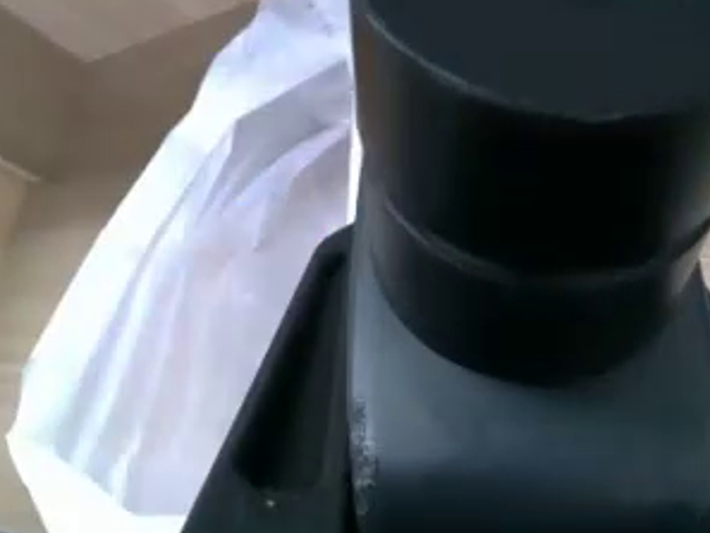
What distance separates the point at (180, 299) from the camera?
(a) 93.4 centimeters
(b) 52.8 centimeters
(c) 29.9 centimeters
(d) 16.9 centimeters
b
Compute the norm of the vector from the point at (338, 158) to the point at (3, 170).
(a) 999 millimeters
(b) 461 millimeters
b
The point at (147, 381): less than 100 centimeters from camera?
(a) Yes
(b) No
a
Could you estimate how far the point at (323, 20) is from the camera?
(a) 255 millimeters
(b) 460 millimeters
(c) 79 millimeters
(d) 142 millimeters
b
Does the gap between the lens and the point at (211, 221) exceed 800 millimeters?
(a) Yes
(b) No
b
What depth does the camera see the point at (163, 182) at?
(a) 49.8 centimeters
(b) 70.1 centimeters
a
